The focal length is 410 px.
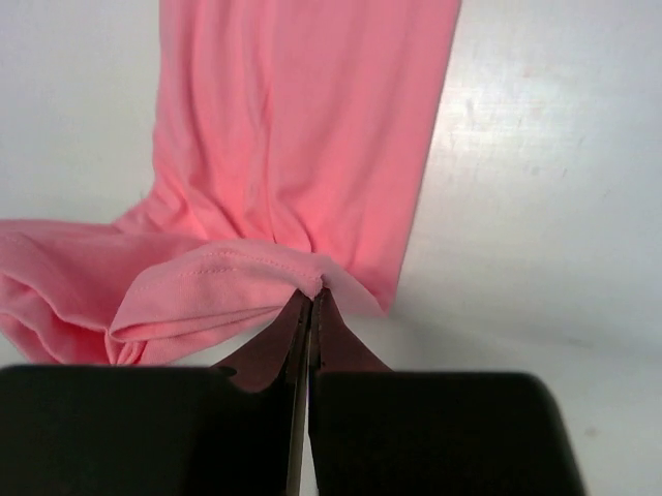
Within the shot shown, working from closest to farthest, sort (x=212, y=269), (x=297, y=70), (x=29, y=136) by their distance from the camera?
(x=212, y=269) < (x=297, y=70) < (x=29, y=136)

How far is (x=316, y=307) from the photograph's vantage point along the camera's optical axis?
0.402 ft

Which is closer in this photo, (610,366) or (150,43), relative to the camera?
(610,366)

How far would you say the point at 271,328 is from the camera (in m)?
0.104

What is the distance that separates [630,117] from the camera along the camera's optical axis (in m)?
0.201

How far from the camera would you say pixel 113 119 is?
300mm

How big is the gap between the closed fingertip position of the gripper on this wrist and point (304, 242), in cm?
11.3

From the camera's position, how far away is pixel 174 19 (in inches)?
10.75

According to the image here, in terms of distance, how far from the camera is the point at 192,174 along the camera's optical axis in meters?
0.273

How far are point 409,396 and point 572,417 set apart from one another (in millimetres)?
246

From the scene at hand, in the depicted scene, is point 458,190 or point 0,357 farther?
point 0,357

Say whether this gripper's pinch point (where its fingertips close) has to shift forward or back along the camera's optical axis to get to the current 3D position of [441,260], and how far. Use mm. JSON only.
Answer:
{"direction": "forward", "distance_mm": 89}

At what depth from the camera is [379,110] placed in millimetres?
239

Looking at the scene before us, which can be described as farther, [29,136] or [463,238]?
[29,136]

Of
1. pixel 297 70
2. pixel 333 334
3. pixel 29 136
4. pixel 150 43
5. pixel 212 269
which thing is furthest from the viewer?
pixel 29 136

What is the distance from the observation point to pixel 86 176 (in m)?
0.314

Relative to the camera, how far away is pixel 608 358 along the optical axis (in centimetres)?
21.6

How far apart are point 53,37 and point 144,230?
0.561 ft

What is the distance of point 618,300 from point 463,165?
0.108m

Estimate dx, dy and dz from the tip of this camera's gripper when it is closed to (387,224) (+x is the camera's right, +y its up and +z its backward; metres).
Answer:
(0.040, 0.034, -0.096)

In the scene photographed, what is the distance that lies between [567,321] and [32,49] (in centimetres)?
42.6

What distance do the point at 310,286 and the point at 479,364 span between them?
0.492 feet

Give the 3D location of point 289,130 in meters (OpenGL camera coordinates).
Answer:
(-0.027, 0.078, -0.257)

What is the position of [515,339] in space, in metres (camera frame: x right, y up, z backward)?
(0.105, -0.049, -0.230)

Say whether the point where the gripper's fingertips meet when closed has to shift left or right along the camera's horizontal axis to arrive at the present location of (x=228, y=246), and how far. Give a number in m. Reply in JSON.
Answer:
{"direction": "left", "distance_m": 0.034}

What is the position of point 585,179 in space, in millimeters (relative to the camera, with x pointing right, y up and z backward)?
(134, 39, -210)

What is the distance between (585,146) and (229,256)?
0.619 feet
